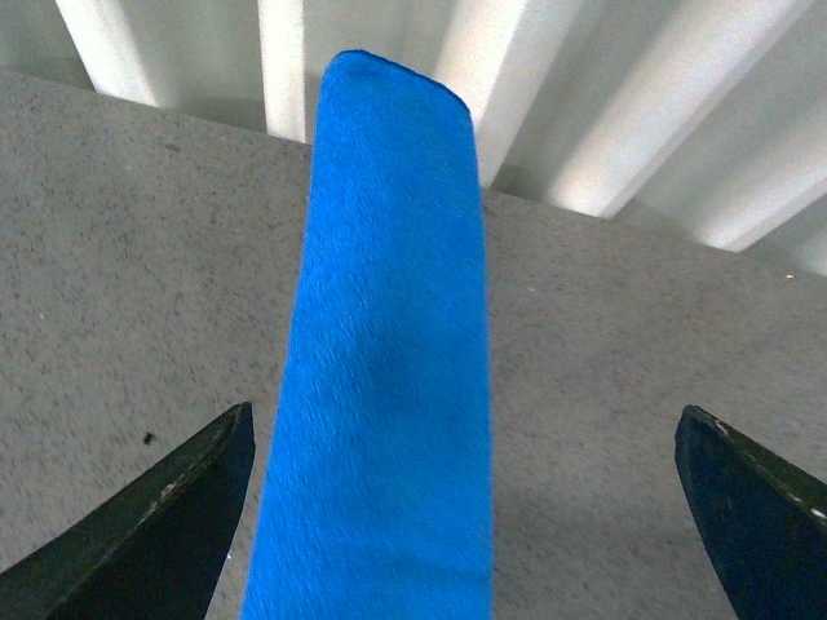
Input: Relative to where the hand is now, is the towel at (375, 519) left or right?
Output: Left, as far as I can tell.
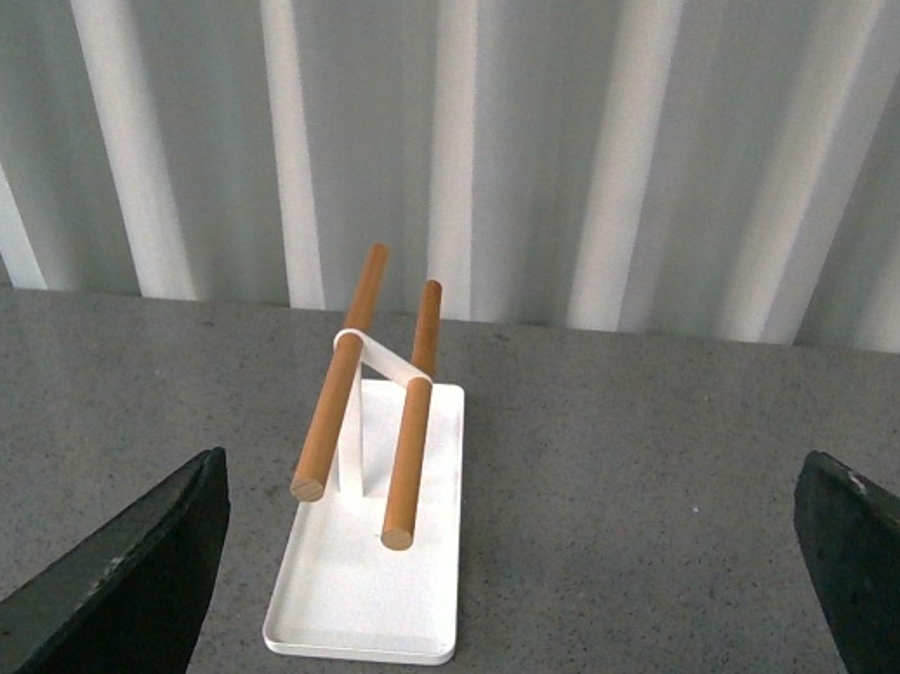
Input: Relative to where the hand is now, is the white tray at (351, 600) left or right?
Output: Left, as far as I can tell.
